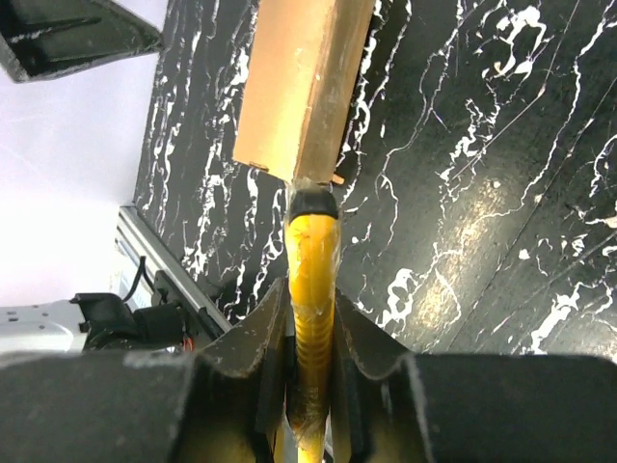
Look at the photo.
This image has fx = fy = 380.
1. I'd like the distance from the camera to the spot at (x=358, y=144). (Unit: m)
0.329
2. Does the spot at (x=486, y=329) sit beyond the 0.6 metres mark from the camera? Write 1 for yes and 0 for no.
0
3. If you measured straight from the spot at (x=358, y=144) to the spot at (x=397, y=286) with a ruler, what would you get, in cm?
12.7
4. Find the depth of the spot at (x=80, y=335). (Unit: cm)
43.2
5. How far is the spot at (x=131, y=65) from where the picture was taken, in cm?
63.0
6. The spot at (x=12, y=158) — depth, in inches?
23.2
